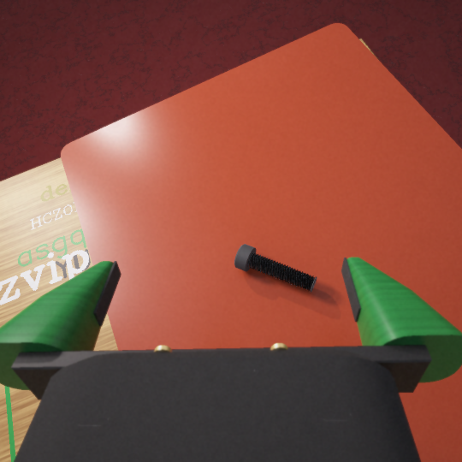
1. Which direction and how far sideways to align the fingertips with the bolt at (x=272, y=268) in centimeters? Round it.
Right: 2 centimeters.
2. How big is the sideways gap from the hand to the surface at (x=167, y=337), and which way in centimeters? Round it.
Left: 5 centimeters.
3. right of the claw: the surface at (x=449, y=313)? Return a boolean.
True
